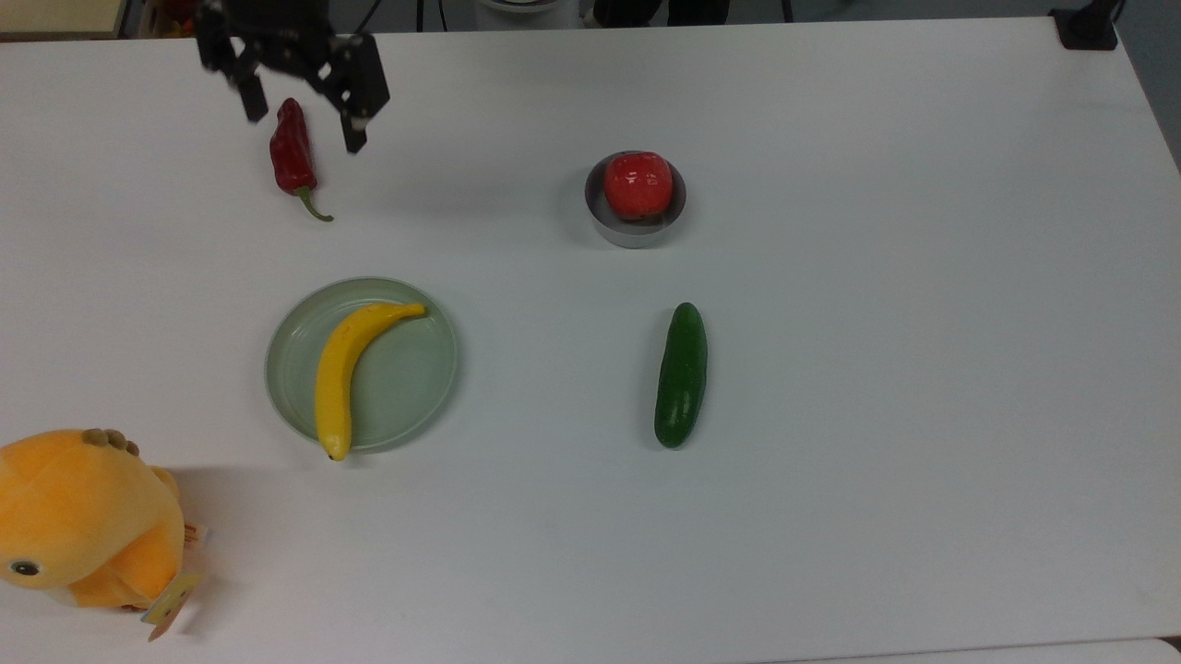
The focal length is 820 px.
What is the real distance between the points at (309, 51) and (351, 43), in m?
0.037
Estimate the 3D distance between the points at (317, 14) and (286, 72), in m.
0.064
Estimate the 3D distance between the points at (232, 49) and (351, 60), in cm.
13.3
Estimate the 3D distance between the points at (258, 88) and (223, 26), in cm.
6.1
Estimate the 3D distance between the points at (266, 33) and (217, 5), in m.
0.046
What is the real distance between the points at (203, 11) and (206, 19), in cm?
0.7
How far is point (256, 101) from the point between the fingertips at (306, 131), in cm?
4.6
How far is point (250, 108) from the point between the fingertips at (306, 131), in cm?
4.6
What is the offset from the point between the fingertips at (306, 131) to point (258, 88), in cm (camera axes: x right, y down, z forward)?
-3.6, -3.3, -0.9
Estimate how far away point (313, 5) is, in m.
0.576
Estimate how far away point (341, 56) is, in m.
0.605
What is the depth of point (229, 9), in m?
0.567
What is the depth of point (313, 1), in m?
0.575
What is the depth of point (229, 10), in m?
0.567
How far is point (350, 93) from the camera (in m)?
0.646
